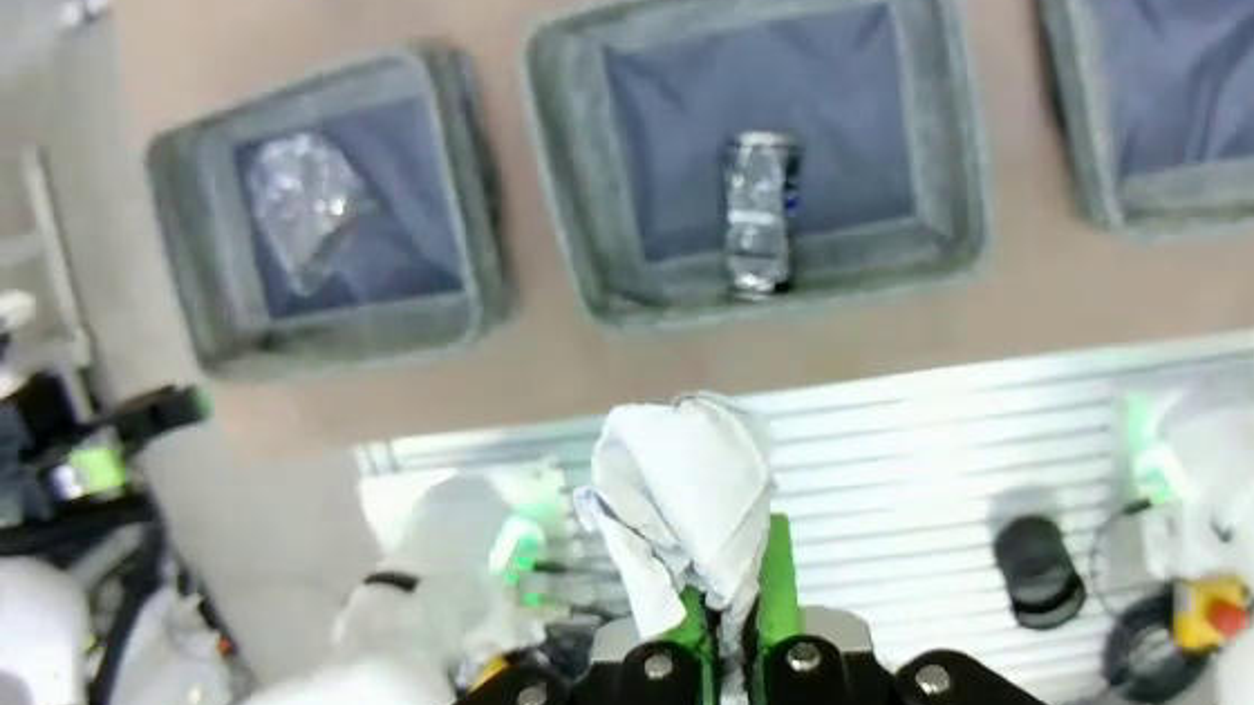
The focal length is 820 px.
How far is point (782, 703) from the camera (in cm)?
9.8
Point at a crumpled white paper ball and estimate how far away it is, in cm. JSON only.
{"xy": [684, 506], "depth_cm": 13.0}
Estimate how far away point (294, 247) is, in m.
0.607
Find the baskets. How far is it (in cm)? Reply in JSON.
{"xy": [650, 280], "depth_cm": 61.9}
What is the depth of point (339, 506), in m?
1.882
